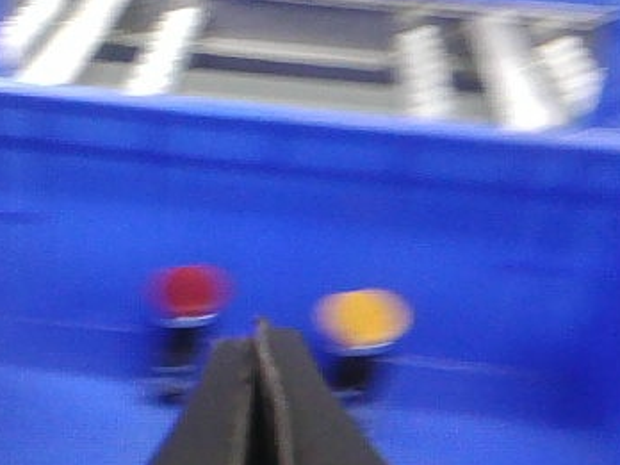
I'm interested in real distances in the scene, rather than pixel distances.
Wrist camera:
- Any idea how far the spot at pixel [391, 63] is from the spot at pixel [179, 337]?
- 78.3 cm
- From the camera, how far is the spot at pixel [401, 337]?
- 52.6 cm
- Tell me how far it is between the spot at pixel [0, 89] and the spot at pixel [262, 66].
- 72.7 cm
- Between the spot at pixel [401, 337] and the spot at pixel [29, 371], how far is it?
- 21.7 cm
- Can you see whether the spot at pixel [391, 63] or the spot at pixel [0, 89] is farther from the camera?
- the spot at pixel [391, 63]
